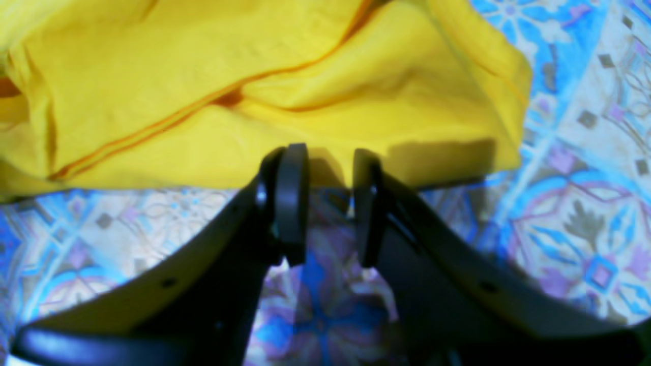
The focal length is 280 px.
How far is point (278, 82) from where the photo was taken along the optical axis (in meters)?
0.142

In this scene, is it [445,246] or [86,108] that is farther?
[86,108]

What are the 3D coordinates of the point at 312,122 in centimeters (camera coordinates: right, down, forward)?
(-0.6, -3.1, 14.3)

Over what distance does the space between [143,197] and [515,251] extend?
189mm

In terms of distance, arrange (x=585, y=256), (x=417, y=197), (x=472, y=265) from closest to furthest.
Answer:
(x=472, y=265)
(x=417, y=197)
(x=585, y=256)

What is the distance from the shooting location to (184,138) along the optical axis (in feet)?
0.456

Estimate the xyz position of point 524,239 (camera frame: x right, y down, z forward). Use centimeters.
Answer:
(9.0, 2.5, 12.5)

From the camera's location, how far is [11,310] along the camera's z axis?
149mm

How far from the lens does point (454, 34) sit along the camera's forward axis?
0.465 feet

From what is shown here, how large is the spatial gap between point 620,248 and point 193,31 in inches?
9.09

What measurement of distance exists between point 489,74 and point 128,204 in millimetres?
199

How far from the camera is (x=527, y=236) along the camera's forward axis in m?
0.125

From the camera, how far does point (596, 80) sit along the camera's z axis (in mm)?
132

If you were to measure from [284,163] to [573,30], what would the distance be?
16.2cm

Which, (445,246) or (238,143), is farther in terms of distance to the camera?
(238,143)

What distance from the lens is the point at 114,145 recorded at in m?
0.141

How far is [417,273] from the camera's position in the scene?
0.073m

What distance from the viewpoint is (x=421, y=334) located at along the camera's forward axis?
74 mm

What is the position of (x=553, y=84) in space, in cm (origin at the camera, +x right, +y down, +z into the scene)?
(11.1, -4.8, 13.4)

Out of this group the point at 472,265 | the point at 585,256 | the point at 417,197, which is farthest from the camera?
the point at 585,256

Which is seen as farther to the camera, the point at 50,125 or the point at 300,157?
the point at 50,125

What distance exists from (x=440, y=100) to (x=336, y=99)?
0.048 m

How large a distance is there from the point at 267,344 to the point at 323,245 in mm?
52
